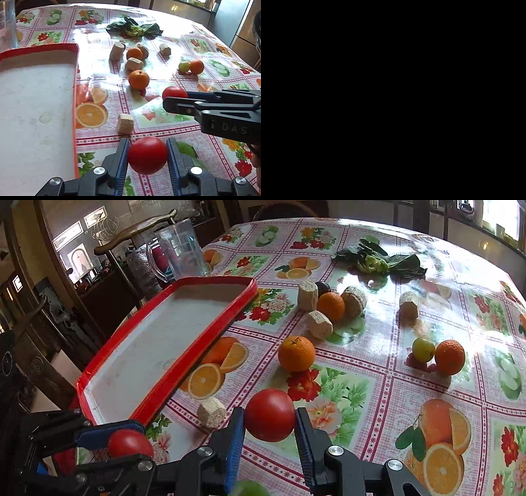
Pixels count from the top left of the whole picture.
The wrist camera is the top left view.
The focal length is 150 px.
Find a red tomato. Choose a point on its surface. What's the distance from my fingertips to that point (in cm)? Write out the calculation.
Where the fingertips would meet: at (147, 142), depth ≈ 13.1 cm
Red tomato: at (147, 155), depth ≈ 10.0 cm
Forward = object depth - fingertip depth = 10.0 - 13.1 = -3.1 cm
Right of the fingertips ≈ 0.1 cm
Down from the fingertips ≈ 0.1 cm
Straight-line distance = √(forward² + right² + down²) = √((-3.1)² + 0.1² + 0.1²) = 3.1 cm
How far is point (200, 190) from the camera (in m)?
0.063
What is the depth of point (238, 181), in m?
0.063
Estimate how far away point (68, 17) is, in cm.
38.0
